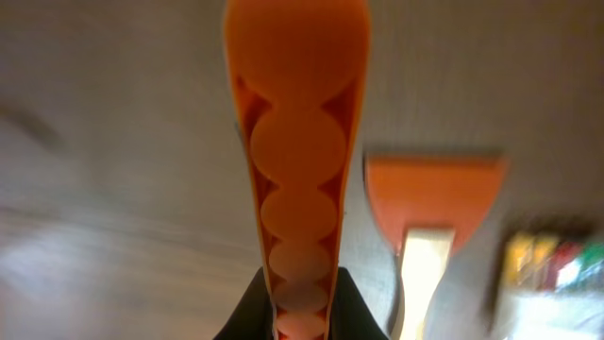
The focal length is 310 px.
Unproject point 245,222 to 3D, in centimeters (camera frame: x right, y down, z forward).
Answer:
(-4.2, 4.2, 24.3)

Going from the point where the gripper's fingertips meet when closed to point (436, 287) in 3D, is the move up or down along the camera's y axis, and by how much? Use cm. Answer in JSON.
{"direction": "down", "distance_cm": 6.4}

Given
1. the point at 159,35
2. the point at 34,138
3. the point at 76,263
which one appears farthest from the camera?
the point at 76,263

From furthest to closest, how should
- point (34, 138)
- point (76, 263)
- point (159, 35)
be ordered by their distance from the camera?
1. point (76, 263)
2. point (34, 138)
3. point (159, 35)

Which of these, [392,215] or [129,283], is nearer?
[392,215]

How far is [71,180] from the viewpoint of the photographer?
0.784 ft

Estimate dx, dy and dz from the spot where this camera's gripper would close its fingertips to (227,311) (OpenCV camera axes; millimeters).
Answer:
(-63, 91, 174)

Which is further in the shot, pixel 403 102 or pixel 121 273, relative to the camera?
pixel 121 273

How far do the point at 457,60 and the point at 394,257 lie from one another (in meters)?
0.153

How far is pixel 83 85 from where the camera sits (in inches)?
8.55

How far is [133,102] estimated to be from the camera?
8.63 inches

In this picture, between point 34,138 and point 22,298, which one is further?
point 22,298

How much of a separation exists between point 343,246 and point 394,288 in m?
0.060

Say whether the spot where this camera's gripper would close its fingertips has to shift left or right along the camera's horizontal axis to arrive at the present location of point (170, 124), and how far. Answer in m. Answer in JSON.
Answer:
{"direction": "left", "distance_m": 0.094}

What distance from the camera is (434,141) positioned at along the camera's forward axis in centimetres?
21.9

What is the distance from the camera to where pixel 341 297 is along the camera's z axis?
0.070 meters

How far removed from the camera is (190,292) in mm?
265

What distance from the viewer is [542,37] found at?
0.197m

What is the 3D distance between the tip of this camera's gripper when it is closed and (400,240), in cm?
15.6

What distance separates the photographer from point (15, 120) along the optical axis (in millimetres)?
227

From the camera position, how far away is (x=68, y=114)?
0.224m

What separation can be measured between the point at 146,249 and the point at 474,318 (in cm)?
28.5

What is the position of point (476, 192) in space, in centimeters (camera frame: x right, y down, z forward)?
(12.8, 1.7, 22.1)

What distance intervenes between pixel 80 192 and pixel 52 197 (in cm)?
2.5

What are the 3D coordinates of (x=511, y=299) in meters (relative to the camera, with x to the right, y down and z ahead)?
(0.161, 0.099, 0.230)

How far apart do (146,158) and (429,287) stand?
0.780 feet

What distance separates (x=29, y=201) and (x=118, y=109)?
0.114 m
